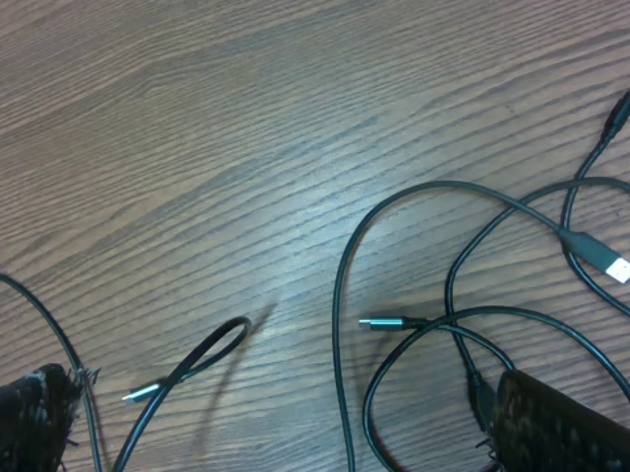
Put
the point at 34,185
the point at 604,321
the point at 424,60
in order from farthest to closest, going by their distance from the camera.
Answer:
the point at 34,185, the point at 424,60, the point at 604,321

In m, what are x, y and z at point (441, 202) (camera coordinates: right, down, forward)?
(0.084, -0.022, 0.290)

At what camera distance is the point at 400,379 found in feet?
0.928

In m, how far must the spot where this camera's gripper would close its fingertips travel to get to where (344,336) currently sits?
0.199

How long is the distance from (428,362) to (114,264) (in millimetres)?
234

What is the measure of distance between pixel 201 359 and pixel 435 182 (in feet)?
0.666

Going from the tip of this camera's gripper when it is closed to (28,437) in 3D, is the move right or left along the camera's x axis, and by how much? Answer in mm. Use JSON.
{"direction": "left", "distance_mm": 49}

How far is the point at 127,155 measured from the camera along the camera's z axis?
12.52 inches

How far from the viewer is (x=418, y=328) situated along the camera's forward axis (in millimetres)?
282

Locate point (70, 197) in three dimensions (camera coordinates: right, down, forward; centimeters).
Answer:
(-19.1, -3.0, 32.0)

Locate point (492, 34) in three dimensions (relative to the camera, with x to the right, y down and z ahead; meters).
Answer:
(0.121, -0.138, 0.296)

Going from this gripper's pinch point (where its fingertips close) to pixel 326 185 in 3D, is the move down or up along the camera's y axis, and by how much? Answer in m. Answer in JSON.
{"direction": "up", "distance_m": 0.070}

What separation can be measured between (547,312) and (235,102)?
256 millimetres

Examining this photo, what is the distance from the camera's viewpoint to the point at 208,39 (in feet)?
1.048

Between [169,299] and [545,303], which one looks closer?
[545,303]

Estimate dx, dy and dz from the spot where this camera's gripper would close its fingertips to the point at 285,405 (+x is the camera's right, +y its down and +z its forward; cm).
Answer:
(-1.5, 8.1, 19.4)

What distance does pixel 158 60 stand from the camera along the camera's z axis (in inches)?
12.70

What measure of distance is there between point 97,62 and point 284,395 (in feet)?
0.964

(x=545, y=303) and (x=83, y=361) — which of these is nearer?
(x=545, y=303)

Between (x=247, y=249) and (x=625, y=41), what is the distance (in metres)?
0.285

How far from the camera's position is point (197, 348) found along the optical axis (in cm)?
29.5

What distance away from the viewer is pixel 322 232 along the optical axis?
29.7cm

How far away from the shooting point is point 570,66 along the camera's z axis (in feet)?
0.948

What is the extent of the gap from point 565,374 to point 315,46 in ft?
0.903

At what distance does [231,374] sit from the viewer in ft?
0.967

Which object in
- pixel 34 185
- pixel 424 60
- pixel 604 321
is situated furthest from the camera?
pixel 34 185
